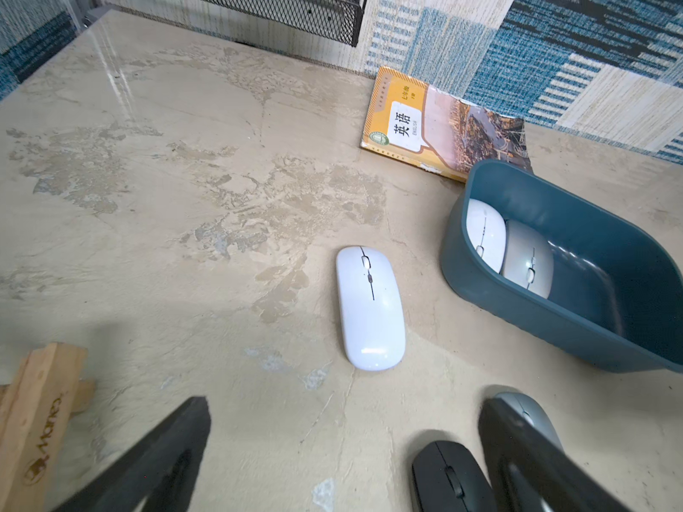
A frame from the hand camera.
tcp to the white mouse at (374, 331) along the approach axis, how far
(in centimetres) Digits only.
11.7
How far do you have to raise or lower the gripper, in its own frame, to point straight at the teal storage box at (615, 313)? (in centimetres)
down: 12.9
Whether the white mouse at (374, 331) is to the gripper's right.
yes
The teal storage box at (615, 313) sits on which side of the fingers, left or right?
right
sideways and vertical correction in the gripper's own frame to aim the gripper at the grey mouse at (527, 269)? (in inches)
right: 7.7, then down: 2.8
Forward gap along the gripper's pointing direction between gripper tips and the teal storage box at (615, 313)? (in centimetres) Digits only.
20.6
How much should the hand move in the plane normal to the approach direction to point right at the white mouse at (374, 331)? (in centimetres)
right: 2.1, then down: 7.4
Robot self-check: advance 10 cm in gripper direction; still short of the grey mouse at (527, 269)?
yes
